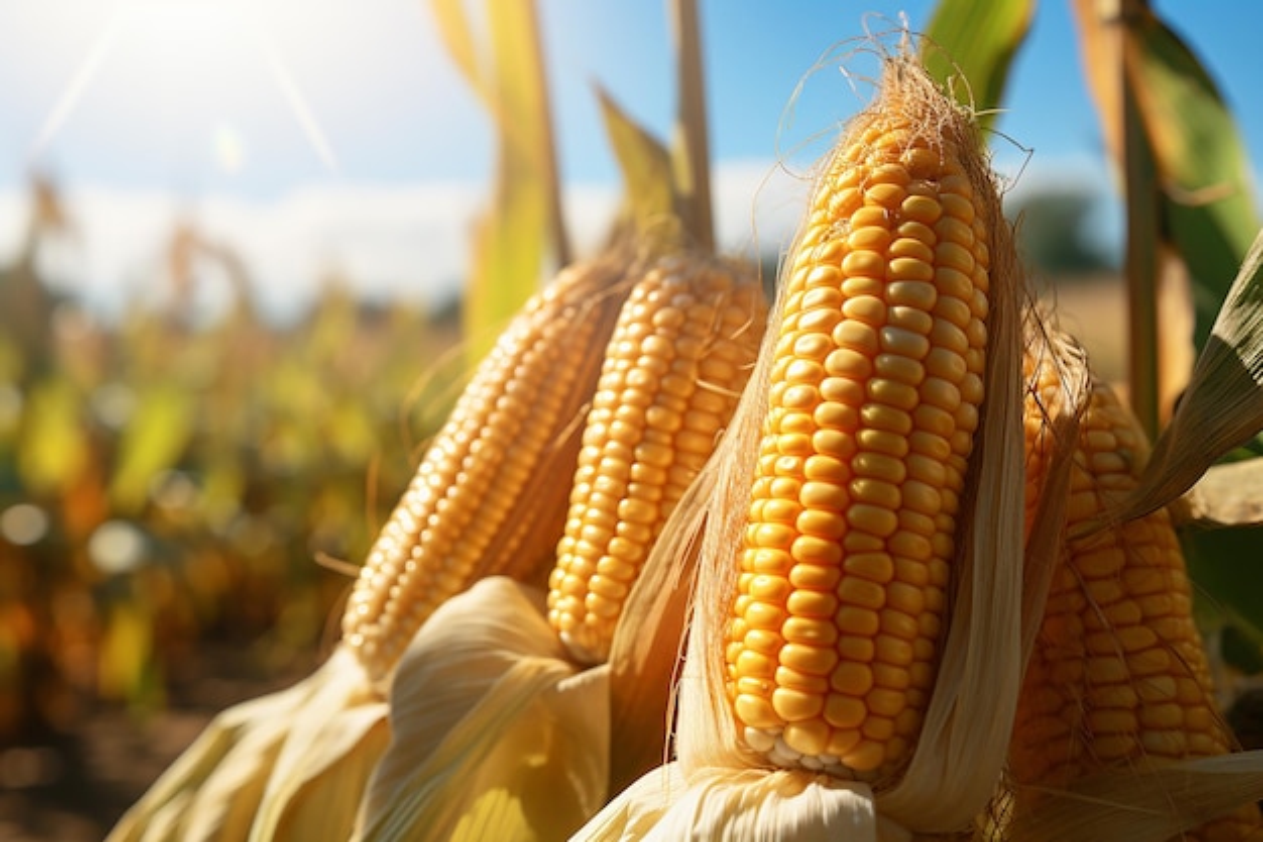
Question: Quick one: depth of the husk leaf @ (981, 592)?
a. 255 millimeters
b. 649 millimeters
c. 407 millimeters
d. 160 millimeters
Answer: c.

Question: Please estimate how far the point at (1187, 685) lies from the corn cob @ (866, 445).
a. 190 millimeters
b. 115 millimeters
Answer: b.

Question: How far off is the point at (717, 588) from the husk leaf @ (981, 592)?
a. 141 millimeters
b. 65 millimeters
Answer: b.

Question: Using depth, how far is the point at (971, 465) from the point at (735, 461)?
a. 59 millimeters
b. 36 millimeters
Answer: a.

Question: Camera-to-corn cob @ (866, 445) range?
a. 413 millimeters
b. 673 millimeters
Answer: a.

Question: i need the depth for the point at (971, 465)
a. 609 millimeters
b. 427 millimeters
Answer: b.

Question: Let me know the depth of the point at (1187, 685).
a. 915 millimeters
b. 451 millimeters
c. 222 millimeters
d. 1855 millimeters
Answer: b.

